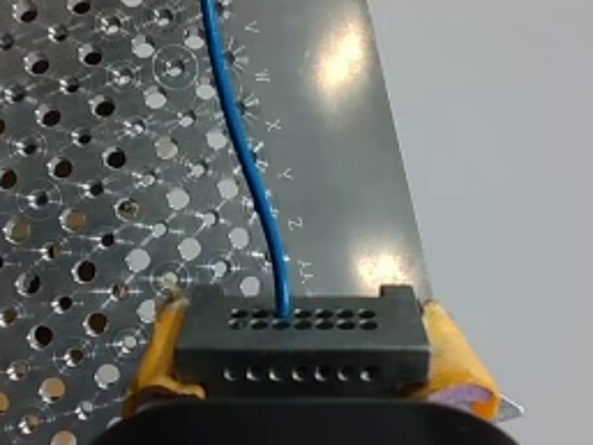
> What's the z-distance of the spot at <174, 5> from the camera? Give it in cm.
27.1
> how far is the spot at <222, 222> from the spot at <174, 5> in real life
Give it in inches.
3.4
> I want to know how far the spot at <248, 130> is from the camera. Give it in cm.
27.3
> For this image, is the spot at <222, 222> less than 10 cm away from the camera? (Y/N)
N
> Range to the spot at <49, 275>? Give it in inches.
10.1
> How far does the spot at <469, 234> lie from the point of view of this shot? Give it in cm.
30.2
